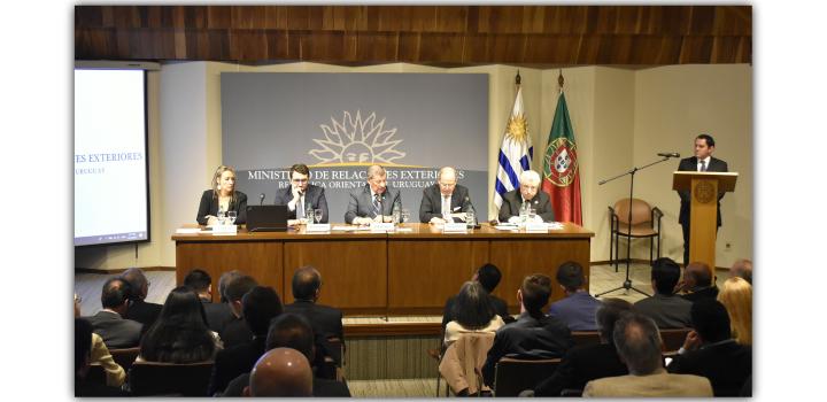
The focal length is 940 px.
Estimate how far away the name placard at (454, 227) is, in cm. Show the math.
Endpoints: (442, 227), (467, 228)
True span ≈ 18.9 cm
Span in the image = √((467 − 442)² + (228 − 227)²) = 25 px
Depth = focal length × true span ÷ span in the image = 940 × 18.9 ÷ 25 = 710.6 cm
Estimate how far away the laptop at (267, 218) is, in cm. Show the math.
Endpoints: (245, 218), (289, 218)
True span ≈ 31.3 cm
Span in the image = 289 − 245 = 44 px
Depth = focal length × true span ÷ span in the image = 940 × 31.3 ÷ 44 = 668.7 cm
